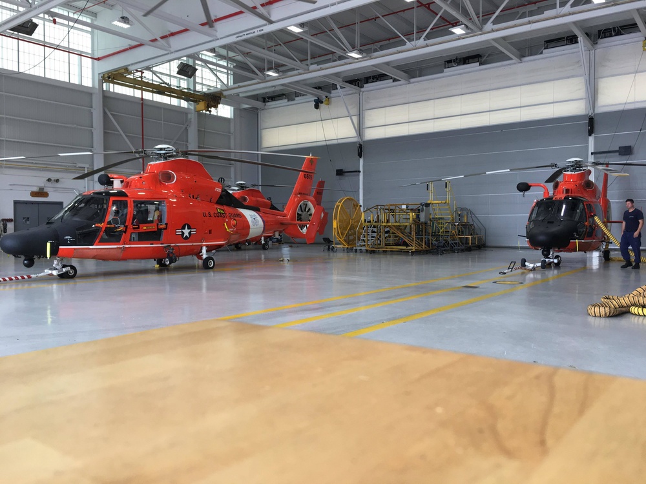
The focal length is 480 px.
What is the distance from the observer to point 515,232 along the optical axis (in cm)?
2136

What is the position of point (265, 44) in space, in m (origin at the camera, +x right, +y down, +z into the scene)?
(-2.36, -8.16, 19.67)

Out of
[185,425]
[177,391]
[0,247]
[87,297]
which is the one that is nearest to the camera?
[185,425]

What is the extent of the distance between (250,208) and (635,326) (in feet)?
35.3

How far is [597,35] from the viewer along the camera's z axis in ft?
63.8

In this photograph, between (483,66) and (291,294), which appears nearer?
(291,294)

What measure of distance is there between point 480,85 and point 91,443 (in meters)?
23.0

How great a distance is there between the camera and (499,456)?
2160 millimetres

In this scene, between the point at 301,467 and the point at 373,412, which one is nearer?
the point at 301,467

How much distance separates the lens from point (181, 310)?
241 inches

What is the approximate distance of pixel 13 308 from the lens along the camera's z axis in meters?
6.23

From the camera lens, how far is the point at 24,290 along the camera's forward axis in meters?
8.10

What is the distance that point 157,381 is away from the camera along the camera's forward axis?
10.6ft

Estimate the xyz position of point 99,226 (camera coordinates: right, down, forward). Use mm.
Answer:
(-4628, -314, 9867)

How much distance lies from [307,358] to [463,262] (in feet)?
37.2

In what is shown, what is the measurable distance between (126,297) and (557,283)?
7.56 meters

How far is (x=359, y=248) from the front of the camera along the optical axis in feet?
64.0

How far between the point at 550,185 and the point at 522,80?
15.8 feet

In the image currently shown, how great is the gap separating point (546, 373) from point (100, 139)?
23.3 metres

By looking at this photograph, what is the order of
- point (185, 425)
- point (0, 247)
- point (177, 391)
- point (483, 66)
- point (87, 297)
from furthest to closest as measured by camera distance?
point (483, 66), point (0, 247), point (87, 297), point (177, 391), point (185, 425)

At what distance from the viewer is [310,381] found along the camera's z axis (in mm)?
3221

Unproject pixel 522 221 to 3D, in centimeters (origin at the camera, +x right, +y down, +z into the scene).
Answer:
(883, -93, 2116)
